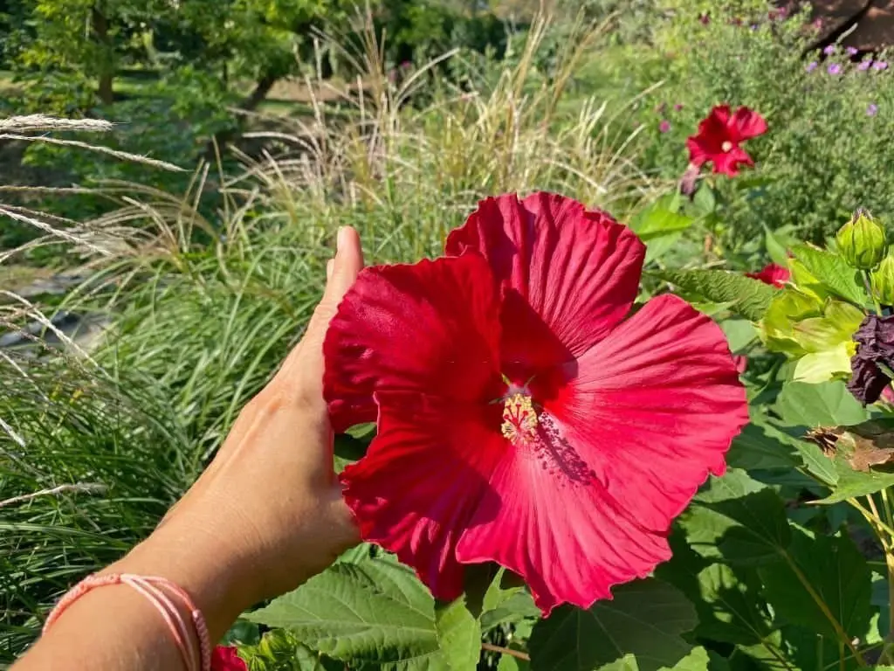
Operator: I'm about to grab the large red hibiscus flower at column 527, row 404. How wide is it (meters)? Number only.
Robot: 0.19
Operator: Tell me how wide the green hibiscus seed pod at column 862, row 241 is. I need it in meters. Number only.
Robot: 0.02
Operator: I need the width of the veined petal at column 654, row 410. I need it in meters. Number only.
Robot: 0.10
